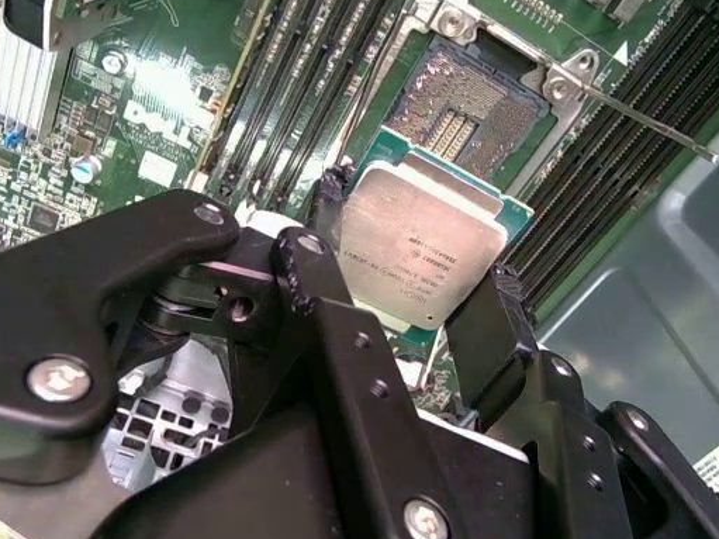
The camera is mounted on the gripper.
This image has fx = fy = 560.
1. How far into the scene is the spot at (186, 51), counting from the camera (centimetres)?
The depth is 20cm.
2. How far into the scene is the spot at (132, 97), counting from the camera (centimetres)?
The depth is 21cm.
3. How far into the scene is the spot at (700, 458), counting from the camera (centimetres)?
The depth is 17cm.
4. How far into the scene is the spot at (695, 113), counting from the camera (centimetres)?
The depth is 21cm.
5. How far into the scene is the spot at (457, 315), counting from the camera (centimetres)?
The depth is 15cm.
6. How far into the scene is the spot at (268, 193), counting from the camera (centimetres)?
The depth is 22cm.
